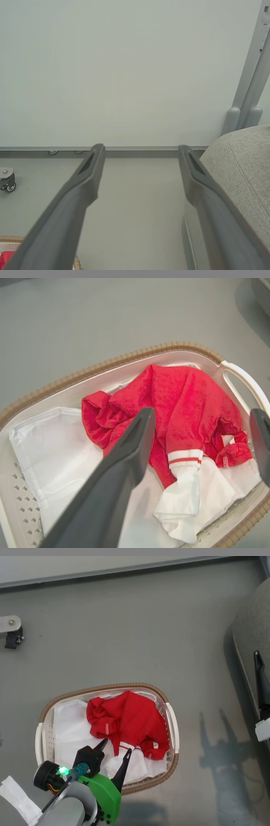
Relative to the camera, the spot at pixel <58, 345> sits at a depth of 49.2 centimetres.
The camera is separated from the spot at pixel <17, 382> by 46.9 centimetres.
The garment at <181, 400> is at a depth of 27.5 centimetres.
